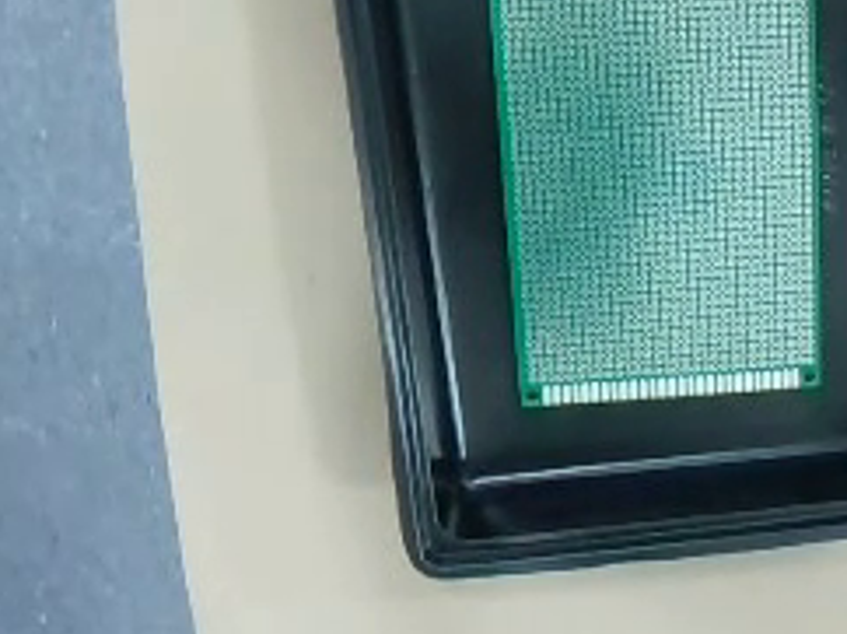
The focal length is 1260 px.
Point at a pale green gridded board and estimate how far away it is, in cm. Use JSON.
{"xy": [656, 54], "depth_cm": 30.2}
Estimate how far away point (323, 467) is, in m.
0.34
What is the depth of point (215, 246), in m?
0.32
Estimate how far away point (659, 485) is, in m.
0.33
